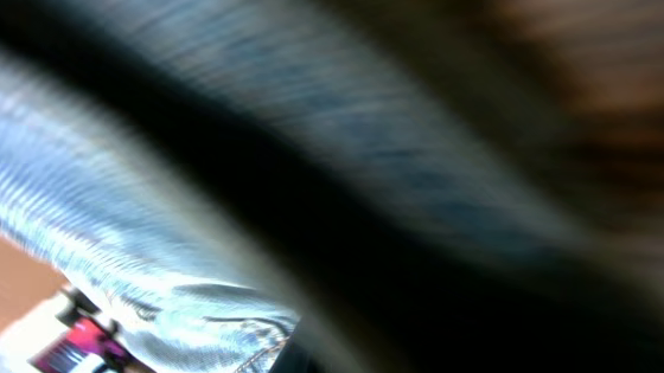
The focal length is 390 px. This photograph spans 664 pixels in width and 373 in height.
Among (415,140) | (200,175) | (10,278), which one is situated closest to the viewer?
(415,140)

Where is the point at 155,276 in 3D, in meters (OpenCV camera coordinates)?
(-0.050, 0.026, 0.108)

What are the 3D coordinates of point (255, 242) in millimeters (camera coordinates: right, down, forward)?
(-17, 13, 87)

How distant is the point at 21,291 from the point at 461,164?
2.840 ft

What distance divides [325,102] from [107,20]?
0.05 metres

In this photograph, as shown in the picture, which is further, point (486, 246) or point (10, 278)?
point (10, 278)

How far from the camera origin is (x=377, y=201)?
0.07 metres

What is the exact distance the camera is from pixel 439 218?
0.237 feet

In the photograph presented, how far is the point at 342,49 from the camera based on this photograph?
6.2 centimetres

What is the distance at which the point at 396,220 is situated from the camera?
0.08m

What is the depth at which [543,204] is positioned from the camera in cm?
6.5

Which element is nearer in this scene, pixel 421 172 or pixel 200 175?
pixel 421 172

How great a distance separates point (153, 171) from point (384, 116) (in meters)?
0.06

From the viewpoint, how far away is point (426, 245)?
7.6 cm

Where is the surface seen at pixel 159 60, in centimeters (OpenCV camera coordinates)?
(-3.6, -2.6, 7.9)

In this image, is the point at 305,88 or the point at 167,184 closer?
the point at 305,88

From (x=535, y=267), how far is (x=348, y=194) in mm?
37

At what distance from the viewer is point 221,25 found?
6.8 cm

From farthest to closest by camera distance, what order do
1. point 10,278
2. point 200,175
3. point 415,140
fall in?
point 10,278 > point 200,175 > point 415,140

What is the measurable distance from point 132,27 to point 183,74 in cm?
1.4

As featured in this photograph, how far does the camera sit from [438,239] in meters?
0.07

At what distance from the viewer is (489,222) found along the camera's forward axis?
0.07 metres
